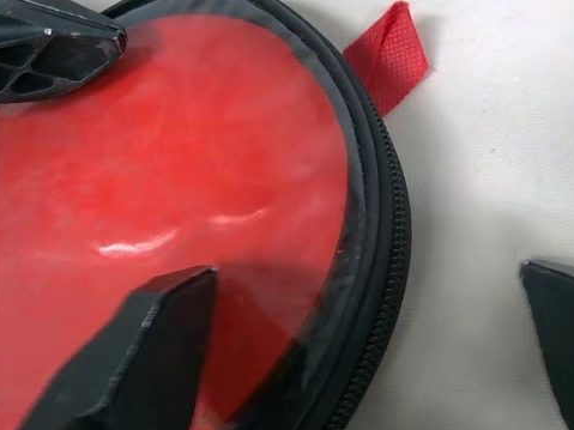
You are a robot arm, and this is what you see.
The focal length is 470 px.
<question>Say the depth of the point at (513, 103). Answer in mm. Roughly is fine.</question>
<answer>116 mm</answer>
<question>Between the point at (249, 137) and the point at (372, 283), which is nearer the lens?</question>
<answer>The point at (372, 283)</answer>
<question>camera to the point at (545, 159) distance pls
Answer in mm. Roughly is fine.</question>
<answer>108 mm</answer>
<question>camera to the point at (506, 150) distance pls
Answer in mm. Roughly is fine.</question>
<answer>113 mm</answer>
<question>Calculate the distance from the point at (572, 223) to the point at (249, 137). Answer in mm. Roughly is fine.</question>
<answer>78 mm</answer>
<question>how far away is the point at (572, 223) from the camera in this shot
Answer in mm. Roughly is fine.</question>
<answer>101 mm</answer>
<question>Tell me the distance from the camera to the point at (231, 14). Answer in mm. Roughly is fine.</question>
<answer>145 mm</answer>
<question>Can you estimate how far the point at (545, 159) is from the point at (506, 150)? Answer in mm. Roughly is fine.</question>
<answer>9 mm</answer>
